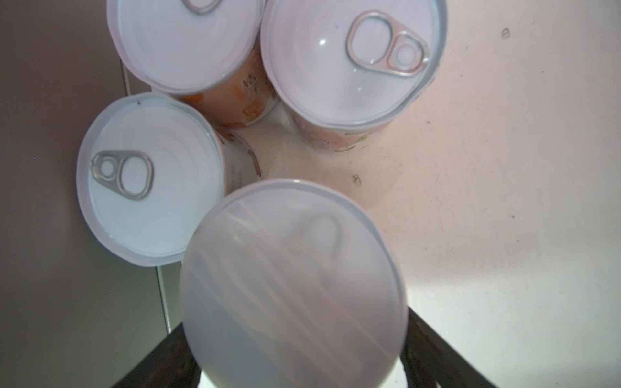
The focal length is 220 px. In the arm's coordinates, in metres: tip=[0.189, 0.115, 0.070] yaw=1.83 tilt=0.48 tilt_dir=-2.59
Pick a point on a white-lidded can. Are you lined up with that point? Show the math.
White-lidded can: pixel (352, 55)
Spot straight below the gripper: (308, 268)
Error right in the picture ≈ 0.024 m
Error up in the picture ≈ 0.103 m
Picture right, in the arm's axes = (cos(yaw), sin(yaw)) = (cos(1.83), sin(1.83)) = (-0.256, 0.967)
Picture up, in the arm's axes = (-sin(yaw), cos(yaw)) = (-0.967, -0.256)
Move = error right × picture right + error up × picture up = 0.024 × (-0.256, 0.967) + 0.103 × (-0.967, -0.256) = (-0.106, -0.003) m
New position = tip + move = (0.189, 0.115) + (-0.106, -0.003) = (0.083, 0.112) m
Length of the move = √((-0.106)² + (-0.003)²) = 0.106 m
Lined up (within 0.02 m)? 0.106 ≥ 0.02, so no
